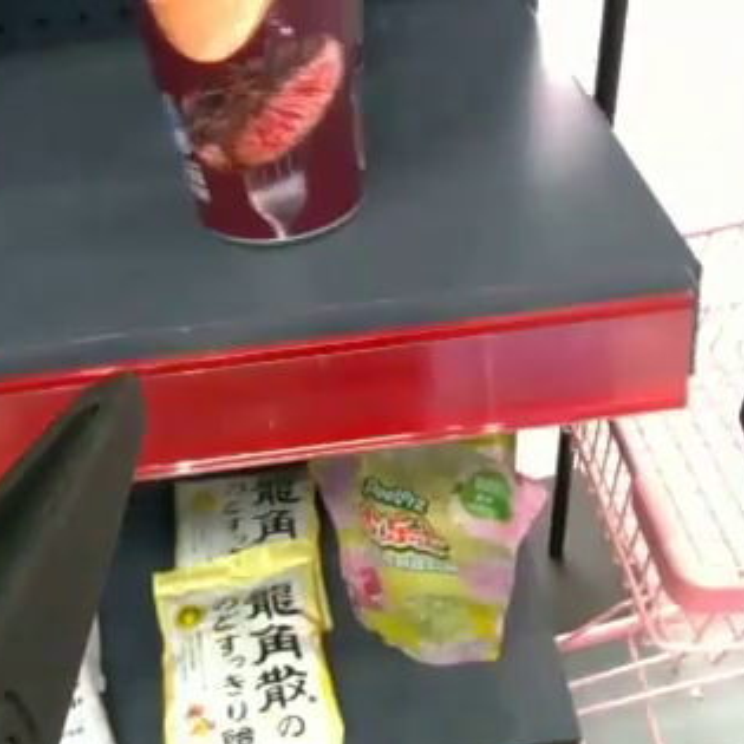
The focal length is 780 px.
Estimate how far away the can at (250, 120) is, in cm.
25.9
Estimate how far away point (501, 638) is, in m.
0.619
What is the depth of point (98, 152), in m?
0.362
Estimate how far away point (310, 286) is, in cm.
26.5
